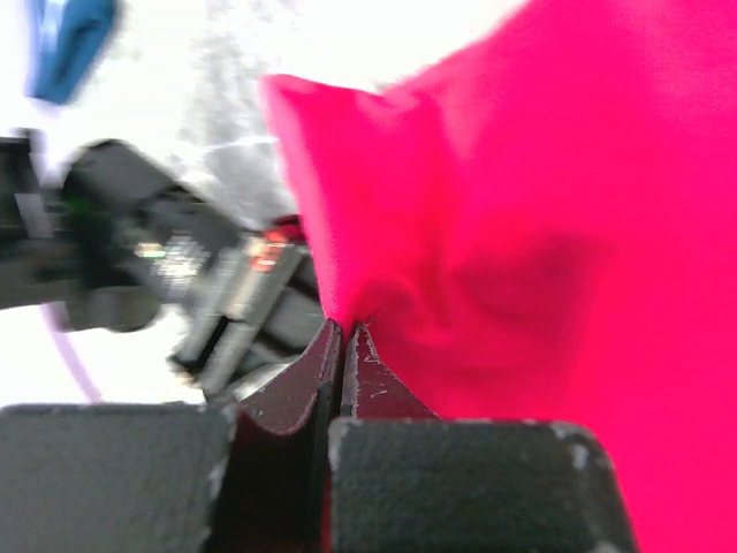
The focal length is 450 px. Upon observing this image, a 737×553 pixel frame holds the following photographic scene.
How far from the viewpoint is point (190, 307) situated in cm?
22.8

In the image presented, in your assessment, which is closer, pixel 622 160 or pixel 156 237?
pixel 622 160

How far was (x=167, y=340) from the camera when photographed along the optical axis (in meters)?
0.420

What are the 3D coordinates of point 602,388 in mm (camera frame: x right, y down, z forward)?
(94, 44, 179)

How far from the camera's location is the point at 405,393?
8.7cm

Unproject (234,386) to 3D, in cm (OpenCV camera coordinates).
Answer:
(-6.8, 5.5, 22.9)

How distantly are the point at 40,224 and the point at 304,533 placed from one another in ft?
0.689

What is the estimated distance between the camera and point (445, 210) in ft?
0.619

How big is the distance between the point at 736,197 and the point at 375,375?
14.7 cm

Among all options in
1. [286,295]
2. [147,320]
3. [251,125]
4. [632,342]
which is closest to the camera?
[632,342]

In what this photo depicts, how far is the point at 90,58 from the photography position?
502 mm

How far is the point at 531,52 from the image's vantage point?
18.4cm

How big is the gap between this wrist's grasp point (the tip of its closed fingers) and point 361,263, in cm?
2.4

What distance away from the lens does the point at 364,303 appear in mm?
152

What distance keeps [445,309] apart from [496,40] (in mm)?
117

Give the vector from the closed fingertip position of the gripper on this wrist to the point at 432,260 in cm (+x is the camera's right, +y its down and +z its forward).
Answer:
(3.3, -2.5, 3.7)

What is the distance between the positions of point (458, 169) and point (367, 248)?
6.1 cm

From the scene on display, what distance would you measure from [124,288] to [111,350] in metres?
0.295

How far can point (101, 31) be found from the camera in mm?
473

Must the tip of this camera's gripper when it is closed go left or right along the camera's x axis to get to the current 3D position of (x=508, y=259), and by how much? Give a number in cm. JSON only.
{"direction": "right", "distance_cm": 6.5}

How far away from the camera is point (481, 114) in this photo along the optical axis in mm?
190

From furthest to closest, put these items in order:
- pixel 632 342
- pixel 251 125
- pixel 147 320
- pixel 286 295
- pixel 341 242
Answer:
pixel 251 125
pixel 147 320
pixel 286 295
pixel 632 342
pixel 341 242

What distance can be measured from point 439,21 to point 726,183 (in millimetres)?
151

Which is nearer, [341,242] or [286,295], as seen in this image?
[341,242]

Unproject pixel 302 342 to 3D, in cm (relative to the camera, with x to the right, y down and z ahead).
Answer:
(-3.2, 3.2, 22.6)

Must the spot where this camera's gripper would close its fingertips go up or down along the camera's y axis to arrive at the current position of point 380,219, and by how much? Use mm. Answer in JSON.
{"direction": "up", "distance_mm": 40}

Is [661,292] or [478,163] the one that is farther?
[478,163]
